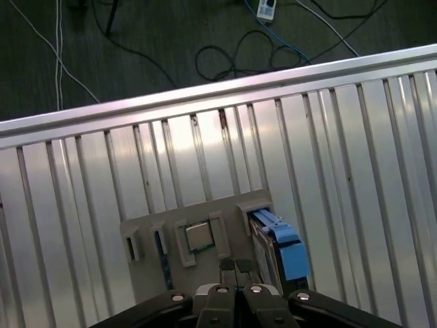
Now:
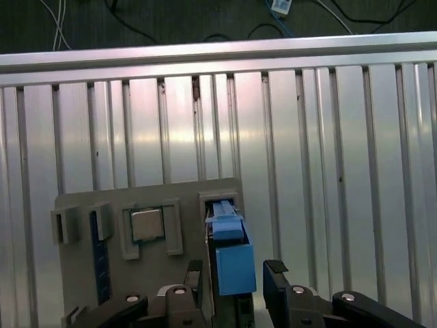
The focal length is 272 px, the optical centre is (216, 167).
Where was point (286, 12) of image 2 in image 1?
[271, 18]
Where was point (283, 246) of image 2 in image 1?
[309, 239]
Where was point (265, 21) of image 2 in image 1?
[252, 28]
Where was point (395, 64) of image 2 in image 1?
[382, 79]
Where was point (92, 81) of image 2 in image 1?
[136, 123]
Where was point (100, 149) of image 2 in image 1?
[149, 178]
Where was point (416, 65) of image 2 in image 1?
[400, 78]
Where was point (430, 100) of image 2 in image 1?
[414, 105]
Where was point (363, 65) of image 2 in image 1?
[356, 83]
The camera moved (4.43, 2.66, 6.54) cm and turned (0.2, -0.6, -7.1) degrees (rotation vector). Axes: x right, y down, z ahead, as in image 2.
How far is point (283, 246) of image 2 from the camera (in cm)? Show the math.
In image 1: (309, 239)
Lens distortion: small
Without the rotation = (309, 239) rotated by (-0.2, 0.6, 7.1) degrees = (303, 251)
Shift in x = 303 − 283 = 20 px
Pixels from centre = 303 − 216 = 87 px
Depth = (focal length × move right − pixels from centre × move ahead) / shift = (272 × 4.43 − 87 × 6.54) / 20 = (1204.96 − 568.98) / 20 = 635.98 / 20 = 31.8 cm
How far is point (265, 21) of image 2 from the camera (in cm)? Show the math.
In image 1: (252, 28)
Lens distortion: small
Without the rotation = (252, 28) rotated by (-0.2, 0.6, 7.1) degrees = (272, 35)
Shift in y = 35 − 21 = 14 px
Pixels from centre = 35 − 167 = -132 px
Depth = (focal length × move down − pixels from centre × move ahead) / shift = (272 × 2.66 − (-132) × 6.54) / 14 = (723.52 − (-863.28)) / 14 = 1586.8 / 14 = 113.3 cm
